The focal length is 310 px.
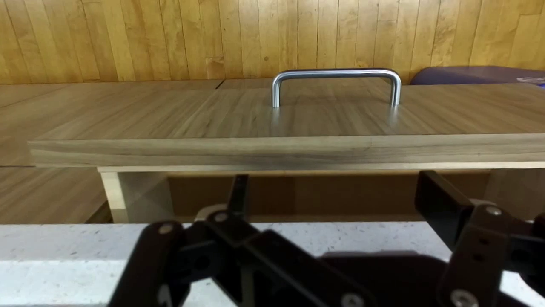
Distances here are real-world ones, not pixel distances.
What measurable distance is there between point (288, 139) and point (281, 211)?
0.164 meters

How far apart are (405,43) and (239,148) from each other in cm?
88.8

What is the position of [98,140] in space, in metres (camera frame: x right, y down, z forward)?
(-0.118, -0.006, 0.207)

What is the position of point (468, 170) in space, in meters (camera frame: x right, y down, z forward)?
(0.201, 0.022, 0.324)

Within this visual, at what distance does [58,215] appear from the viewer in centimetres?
28.5

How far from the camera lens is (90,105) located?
2.189 ft

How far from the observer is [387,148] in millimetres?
202

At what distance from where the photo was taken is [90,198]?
314 millimetres

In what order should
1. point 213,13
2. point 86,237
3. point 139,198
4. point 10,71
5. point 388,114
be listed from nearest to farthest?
point 86,237 < point 388,114 < point 139,198 < point 213,13 < point 10,71

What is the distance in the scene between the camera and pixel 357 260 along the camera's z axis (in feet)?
0.300

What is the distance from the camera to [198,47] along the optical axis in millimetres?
947

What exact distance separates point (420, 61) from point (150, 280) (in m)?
1.032

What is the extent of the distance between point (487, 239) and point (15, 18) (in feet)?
4.147

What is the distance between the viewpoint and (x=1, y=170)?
1.237 ft

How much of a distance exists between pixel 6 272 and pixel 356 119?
24.8cm

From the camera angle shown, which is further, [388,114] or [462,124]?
[388,114]

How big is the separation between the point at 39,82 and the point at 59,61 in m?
0.109

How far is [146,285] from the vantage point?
81 mm

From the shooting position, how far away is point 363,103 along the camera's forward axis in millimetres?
272

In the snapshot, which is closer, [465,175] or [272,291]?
[272,291]

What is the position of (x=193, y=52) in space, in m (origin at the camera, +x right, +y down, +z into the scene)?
(-0.250, -0.298, 0.953)

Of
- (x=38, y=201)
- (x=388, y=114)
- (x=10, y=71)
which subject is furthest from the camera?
(x=10, y=71)

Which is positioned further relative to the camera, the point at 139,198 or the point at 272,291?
the point at 139,198
